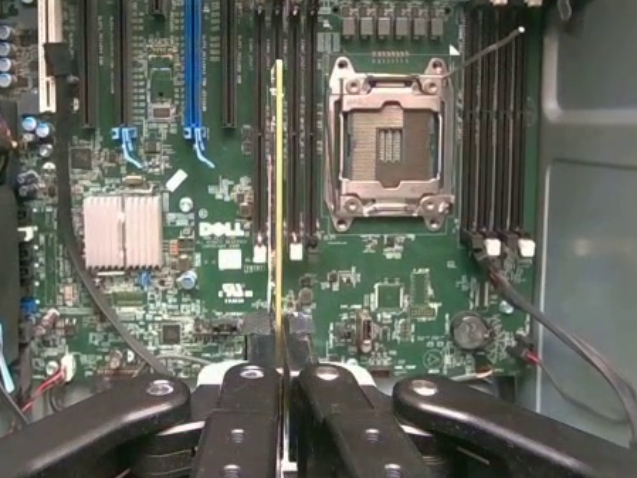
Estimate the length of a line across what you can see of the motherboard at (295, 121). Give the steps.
Physical size ≈ 30.5 cm
Edges: (18, 125), (534, 119)
Apparent size = √((534 − 18)² + (125 − 119)²) = 516 px
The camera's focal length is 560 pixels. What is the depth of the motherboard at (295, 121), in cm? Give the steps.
Distance from the camera = focal length × physical size / apparent size = 560 × 30.5 / 516 = 33.1 cm
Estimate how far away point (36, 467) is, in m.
0.077
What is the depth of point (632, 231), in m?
0.260
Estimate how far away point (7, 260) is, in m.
0.295
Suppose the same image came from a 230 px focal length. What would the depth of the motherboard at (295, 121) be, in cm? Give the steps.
Distance from the camera = focal length × physical size / apparent size = 230 × 30.5 / 516 = 13.6 cm
